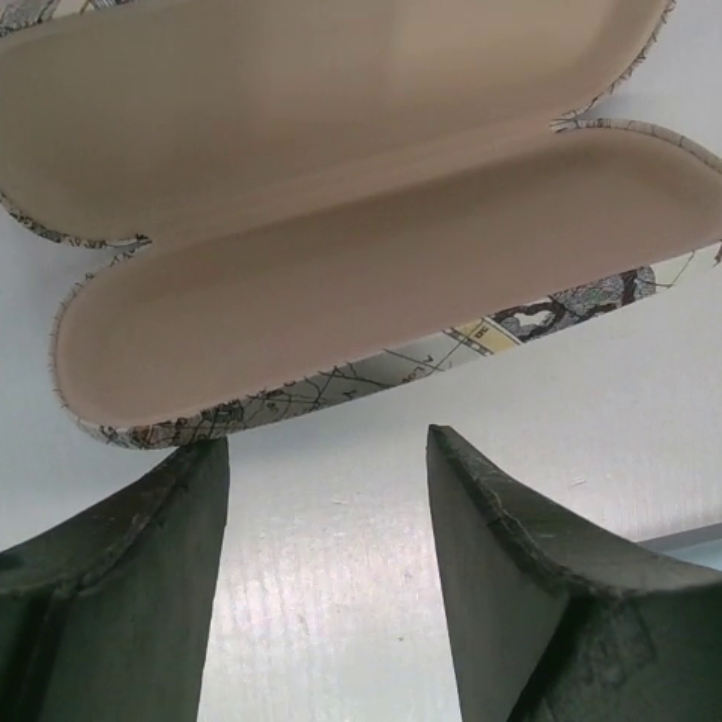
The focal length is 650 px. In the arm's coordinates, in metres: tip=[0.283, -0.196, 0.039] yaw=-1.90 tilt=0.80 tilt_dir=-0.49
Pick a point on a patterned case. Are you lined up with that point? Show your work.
Patterned case: at (506, 330)
Spot straight below the gripper: (309, 417)
Offset right in the image: about 0.034 m
Offset up in the image: about 0.025 m
Image right, in the arm's axes = (cos(yaw), sin(yaw)) = (cos(-1.90), sin(-1.90)) = (-0.323, -0.946)
Image up, in the arm's axes = (-sin(yaw), cos(yaw)) = (0.946, -0.323)
Move = offset right * image right + offset up * image up = 0.034 * (-0.323, -0.946) + 0.025 * (0.946, -0.323) = (0.013, -0.040) m
Target = tip + move = (0.283, -0.196) + (0.013, -0.040) = (0.296, -0.236) m
Distance to move = sqrt(0.013^2 + (-0.040)^2) = 0.042 m
Lined up (within 0.02 m)? 0.042 >= 0.02, so no
